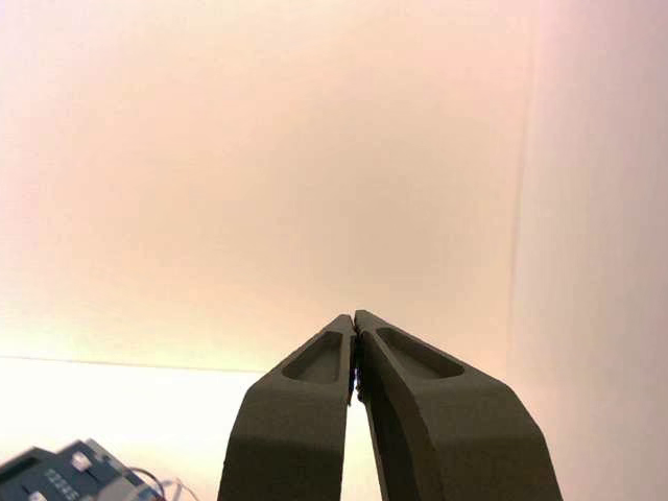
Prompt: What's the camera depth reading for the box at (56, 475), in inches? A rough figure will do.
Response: 21 in

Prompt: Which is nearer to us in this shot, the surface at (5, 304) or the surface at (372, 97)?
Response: the surface at (372, 97)

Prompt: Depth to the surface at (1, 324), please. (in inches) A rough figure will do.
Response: 37 in

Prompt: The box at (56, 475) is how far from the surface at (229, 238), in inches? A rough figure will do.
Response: 17 in

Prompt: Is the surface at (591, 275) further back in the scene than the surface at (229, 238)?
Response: no

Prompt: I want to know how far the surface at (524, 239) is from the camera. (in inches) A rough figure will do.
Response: 28 in

